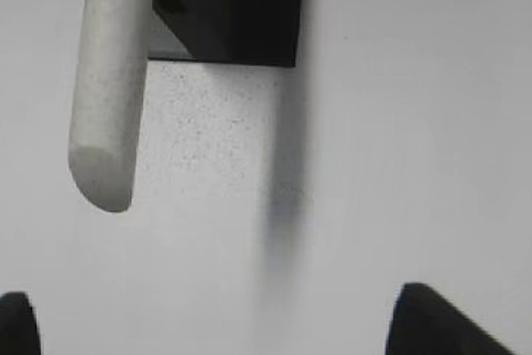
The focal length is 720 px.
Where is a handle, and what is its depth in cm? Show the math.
Pixel: (117, 13)
Edge pixels: (80, 35), (149, 43)
Apparent size = sqrt((149 - 80)**2 + (43 - 35)**2) = 69 px
Physical size ~ 2.1 cm
Distance = focal length * physical size / apparent size = 720 * 2.1 / 69 = 21.9 cm
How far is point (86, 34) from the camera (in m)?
0.210
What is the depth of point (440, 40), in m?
0.333
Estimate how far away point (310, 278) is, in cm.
33.9
